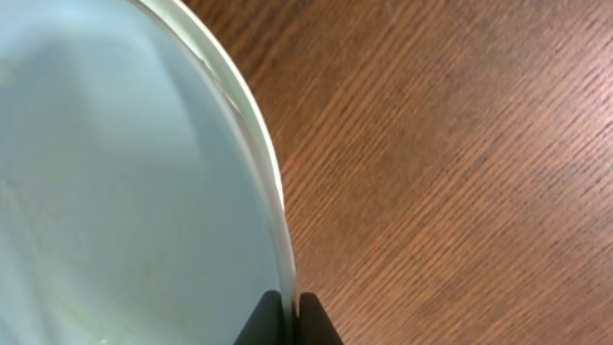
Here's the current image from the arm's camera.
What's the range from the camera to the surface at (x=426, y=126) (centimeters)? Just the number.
13.9
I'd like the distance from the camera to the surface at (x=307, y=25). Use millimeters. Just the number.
133
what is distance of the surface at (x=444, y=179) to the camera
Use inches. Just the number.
5.7
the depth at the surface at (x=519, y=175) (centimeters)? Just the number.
14.0
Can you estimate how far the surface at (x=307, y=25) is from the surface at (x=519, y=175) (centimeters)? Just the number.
8.7
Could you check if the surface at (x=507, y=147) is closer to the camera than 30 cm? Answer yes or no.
Yes
